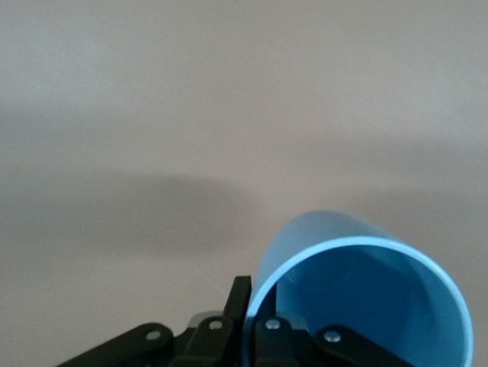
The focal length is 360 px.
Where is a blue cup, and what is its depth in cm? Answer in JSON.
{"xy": [339, 270], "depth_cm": 23.8}
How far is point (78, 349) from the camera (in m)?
0.334
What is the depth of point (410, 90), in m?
0.321
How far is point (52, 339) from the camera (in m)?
0.330
